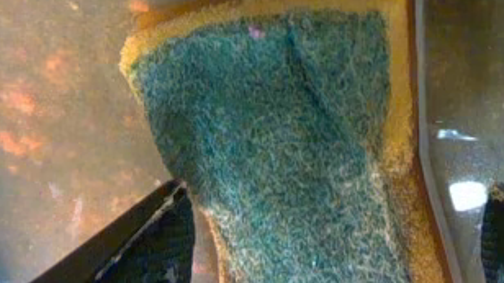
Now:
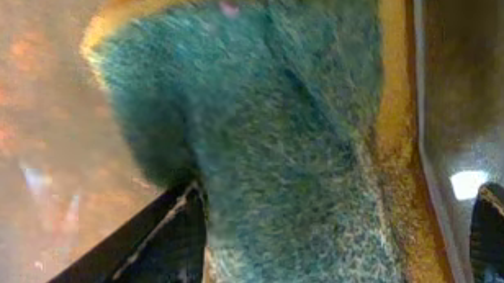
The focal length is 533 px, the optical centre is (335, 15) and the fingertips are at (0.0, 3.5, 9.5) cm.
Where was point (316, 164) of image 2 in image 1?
[329, 170]
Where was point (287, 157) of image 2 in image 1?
[305, 163]
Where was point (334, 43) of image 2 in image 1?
[348, 62]
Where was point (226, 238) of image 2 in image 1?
[247, 237]
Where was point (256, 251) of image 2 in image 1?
[276, 248]
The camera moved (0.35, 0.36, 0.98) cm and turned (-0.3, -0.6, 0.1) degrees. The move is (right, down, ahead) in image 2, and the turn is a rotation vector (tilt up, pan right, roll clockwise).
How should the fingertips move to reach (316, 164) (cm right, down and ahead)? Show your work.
Match in image 1: (329, 170)
Lens distortion: small
Without the rotation = (329, 170) rotated by (0.3, 0.6, -0.1) degrees = (335, 167)
Parallax in x = 335 - 316 = 19 px
Pixels from centre = 335 - 335 = 0 px
Depth = (focal length * move right - pixels from centre * move ahead) / parallax = (533 * 0.35 - 0 * 0.98) / 19 = (186.55 - 0) / 19 = 186.55 / 19 = 9.8 cm
Right of the camera = (x - centre x) * depth / focal length = (316 - 335) * 9.8 / 533 = -0.3 cm
Down from the camera = (y - centre y) * depth / focal length = (164 - 15) * 9.8 / 533 = 2.7 cm
From the fingertips = (right, down, depth) - fingertips = (-0.3, 2.7, 9.8) - (0.0, 3.5, 9.5) = (-0.3, -0.8, 0.3) cm
Between the fingers? maybe
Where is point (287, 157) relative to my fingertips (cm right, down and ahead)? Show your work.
Match in image 1: (305, 163)
Lens distortion: small
Without the rotation = (305, 163) rotated by (0.3, 0.6, -0.1) degrees = (311, 160)
Parallax in x = 311 - 287 = 24 px
Pixels from centre = 311 - 335 = -24 px
Depth = (focal length * move right - pixels from centre * move ahead) / parallax = (533 * 0.35 - (-24) * 0.98) / 24 = (186.55 - (-23.52)) / 24 = 210.07 / 24 = 8.8 cm
Right of the camera = (x - centre x) * depth / focal length = (287 - 335) * 8.8 / 533 = -0.8 cm
Down from the camera = (y - centre y) * depth / focal length = (157 - 15) * 8.8 / 533 = 2.3 cm
From the fingertips = (right, down, depth) - fingertips = (-0.8, 2.3, 8.8) - (0.0, 3.5, 9.5) = (-0.8, -1.2, -0.7) cm
Between the fingers? maybe
